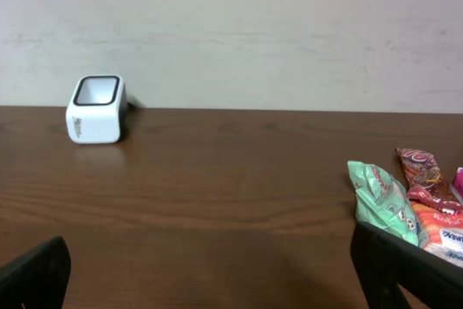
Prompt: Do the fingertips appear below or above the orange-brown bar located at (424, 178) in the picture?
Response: below

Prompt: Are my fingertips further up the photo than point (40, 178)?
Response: no

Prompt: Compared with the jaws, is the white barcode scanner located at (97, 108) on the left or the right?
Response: left

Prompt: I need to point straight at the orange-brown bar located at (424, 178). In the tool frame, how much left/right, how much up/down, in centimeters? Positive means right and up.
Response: 27.1, -10.0

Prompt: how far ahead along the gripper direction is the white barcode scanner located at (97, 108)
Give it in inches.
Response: 14.6

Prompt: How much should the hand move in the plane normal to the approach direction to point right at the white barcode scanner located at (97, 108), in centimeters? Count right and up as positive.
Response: -17.1, -5.3

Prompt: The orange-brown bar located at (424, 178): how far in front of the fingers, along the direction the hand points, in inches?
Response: 8.9

